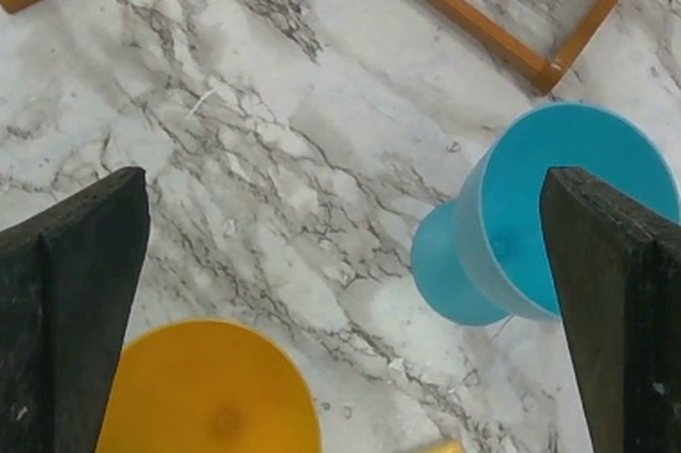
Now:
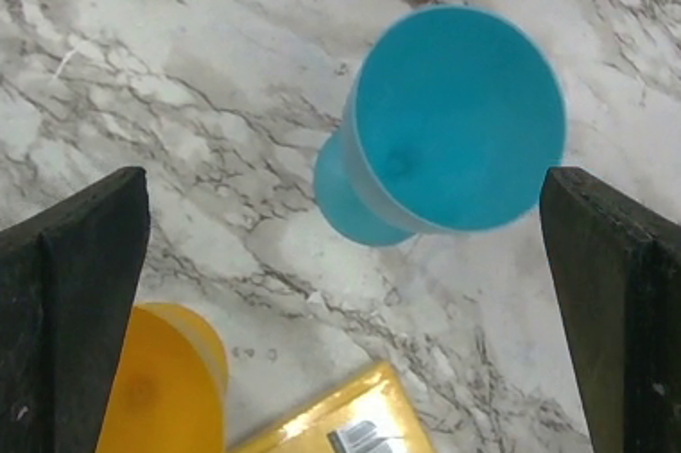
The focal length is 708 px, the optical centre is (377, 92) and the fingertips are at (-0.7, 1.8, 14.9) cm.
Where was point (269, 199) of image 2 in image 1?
[367, 260]
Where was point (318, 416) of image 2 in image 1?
out of view
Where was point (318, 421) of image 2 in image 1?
out of view
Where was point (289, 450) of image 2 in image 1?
out of view
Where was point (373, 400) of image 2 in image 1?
out of view
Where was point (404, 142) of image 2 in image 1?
[506, 226]
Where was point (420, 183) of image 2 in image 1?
[522, 266]
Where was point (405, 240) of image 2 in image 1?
[494, 322]
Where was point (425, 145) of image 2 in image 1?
[529, 233]
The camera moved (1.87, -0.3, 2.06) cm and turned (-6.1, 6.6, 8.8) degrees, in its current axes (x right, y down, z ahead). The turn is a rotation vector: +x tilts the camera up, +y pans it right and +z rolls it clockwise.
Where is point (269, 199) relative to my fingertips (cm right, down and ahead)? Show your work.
In image 1: (367, 260)
Lens distortion: small
With the camera's turn undone = (367, 260) rotated by (6.1, -6.6, -8.8) degrees = (306, 189)
Parallax in x = 306 − 269 = 37 px
Pixels from centre = 306 − 377 = -71 px
Depth = (focal length × move right − pixels from centre × move ahead) ÷ parallax = (708 × 1.87 − (-71) × 2.06) ÷ 37 = (1323.96 − (-146.26)) ÷ 37 = 1470.22 ÷ 37 = 39.7 cm
Right of the camera = (x − centre x) × depth ÷ focal length = (269 − 377) × 39.7 ÷ 708 = -6.1 cm
Down from the camera = (y − centre y) × depth ÷ focal length = (199 − 92) × 39.7 ÷ 708 = 6.0 cm
From the fingertips = (right, down, depth) − fingertips = (-6.1, 6.0, 39.7) − (-0.7, 1.8, 14.9) = (-5.4, 4.2, 24.8) cm
Between the fingers? no
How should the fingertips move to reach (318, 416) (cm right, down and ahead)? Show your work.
In image 1: out of view, so can't triangulate
Depth ≈ 36.2 cm
Right of the camera ≈ -3.1 cm
Down from the camera ≈ 16.7 cm
From the fingertips = (right, down, depth) − fingertips = (-3.1, 16.7, 36.2) − (-0.7, 1.8, 14.9) = (-2.4, 14.9, 21.3) cm
Between the fingers? no
